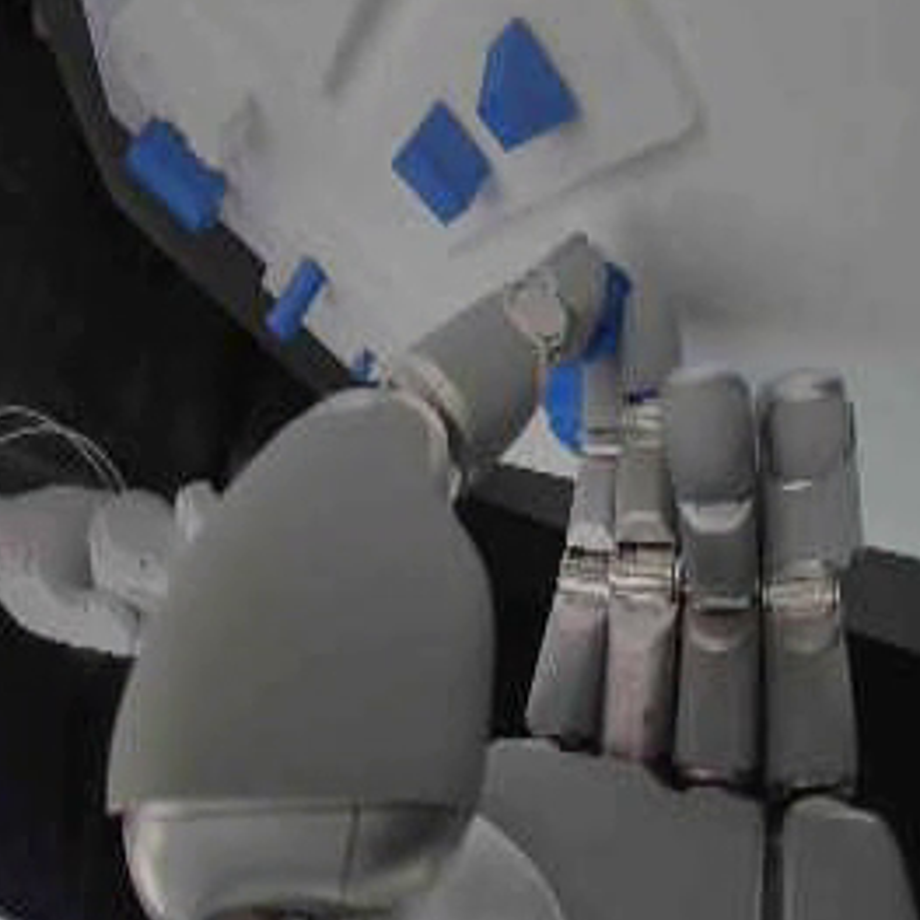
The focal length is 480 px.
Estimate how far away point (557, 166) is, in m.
0.113
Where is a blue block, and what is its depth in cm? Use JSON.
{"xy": [522, 96], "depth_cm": 8.6}
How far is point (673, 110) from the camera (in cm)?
8.4
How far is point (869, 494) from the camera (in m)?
0.149
